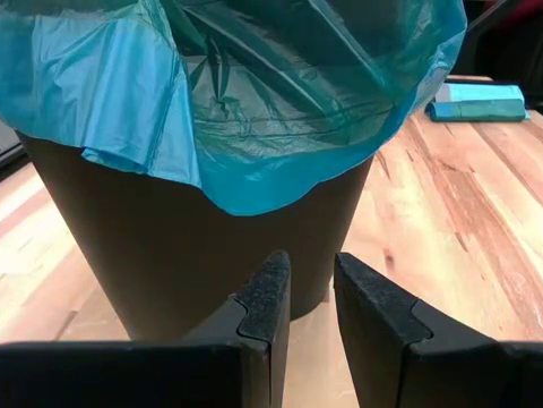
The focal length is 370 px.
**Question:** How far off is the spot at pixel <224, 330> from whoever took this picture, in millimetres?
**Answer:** 62 mm.

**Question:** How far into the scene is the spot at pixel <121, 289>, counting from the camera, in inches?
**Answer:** 7.6 in.

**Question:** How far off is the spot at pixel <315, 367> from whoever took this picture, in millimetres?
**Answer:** 224 mm.

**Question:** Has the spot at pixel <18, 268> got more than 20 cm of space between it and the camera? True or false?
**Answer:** True.

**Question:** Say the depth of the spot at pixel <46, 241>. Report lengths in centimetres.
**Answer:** 32.3 cm.

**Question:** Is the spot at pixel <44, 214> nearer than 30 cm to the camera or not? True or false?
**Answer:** False.

